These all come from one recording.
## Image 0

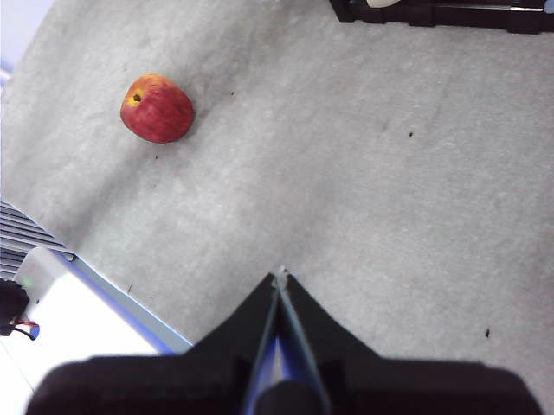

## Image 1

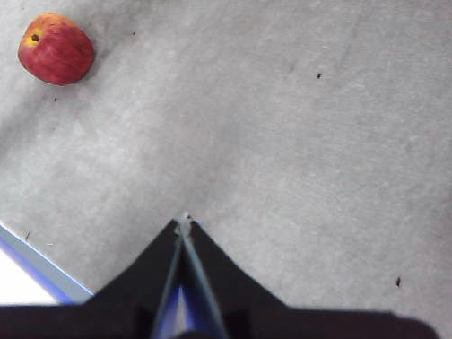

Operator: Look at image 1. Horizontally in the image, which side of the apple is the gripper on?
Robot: right
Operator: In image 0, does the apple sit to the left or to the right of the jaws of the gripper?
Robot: left
